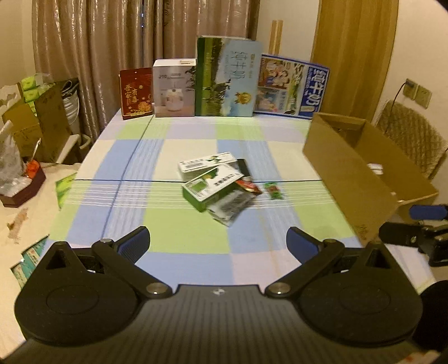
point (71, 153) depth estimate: 112.2 centimeters
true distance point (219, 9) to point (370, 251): 163.5 centimeters
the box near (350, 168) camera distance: 36.7 centimeters
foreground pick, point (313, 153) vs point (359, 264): Point (359, 264)
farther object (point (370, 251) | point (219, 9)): Point (219, 9)
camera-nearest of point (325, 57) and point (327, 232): Point (327, 232)
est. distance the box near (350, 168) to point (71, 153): 144.9 centimeters
